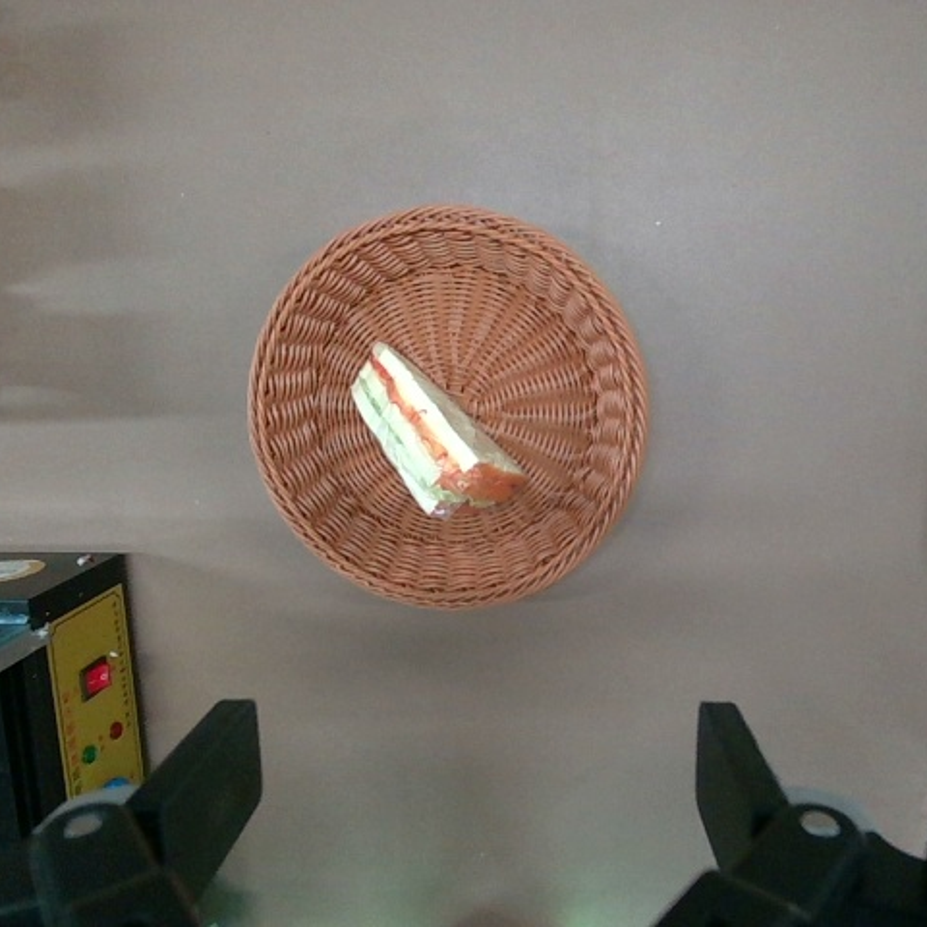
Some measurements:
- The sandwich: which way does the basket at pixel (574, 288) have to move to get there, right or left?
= left
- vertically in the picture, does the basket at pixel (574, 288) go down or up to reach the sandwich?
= down
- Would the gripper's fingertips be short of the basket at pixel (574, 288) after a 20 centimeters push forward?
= yes
